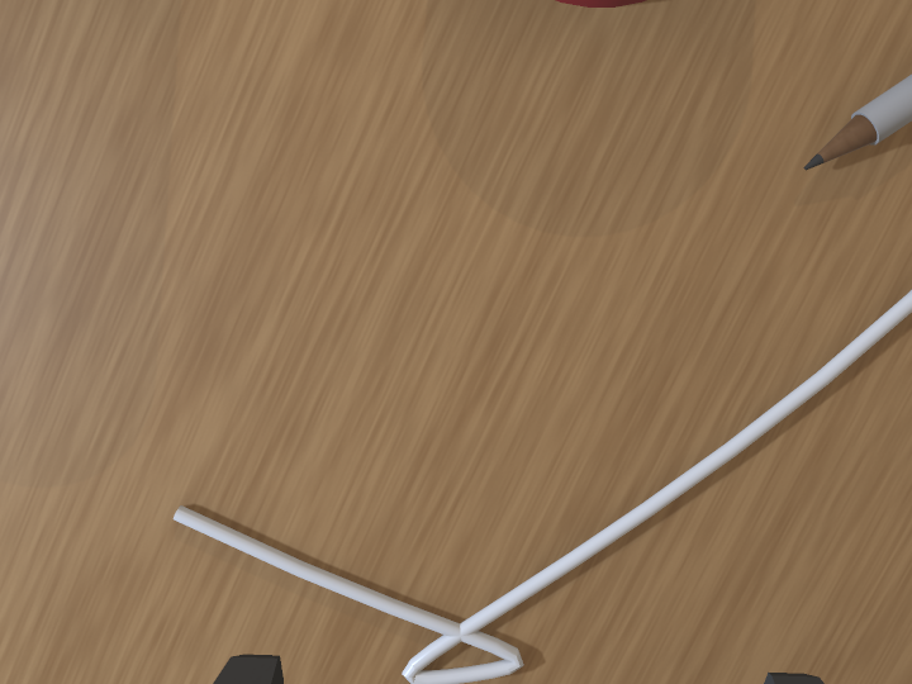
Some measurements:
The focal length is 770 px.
**To get my fingers lined up with the surface at (x=644, y=519), which way and how far do I move sideways? Answer in a sentence.**
The sideways correction needed to align the end effector with the surface at (x=644, y=519) is 0.060 meters right.

**Is the surface at (x=222, y=400) inside 0.09 meters of the manipulator's finger tips? Yes or no?**
no

**Along the gripper's pointing direction, how far is the fingertip plane from the surface at (x=644, y=519)? Answer in a sentence.**
Looking down the gripper's axis, the fingertips are behind the surface at (x=644, y=519) by 0.149 meters.

**Give the distance from the end effector fingertips to the surface at (x=31, y=366). Answer in a sentence.**
The surface at (x=31, y=366) lies roughly 0.255 meters from the fingertips.

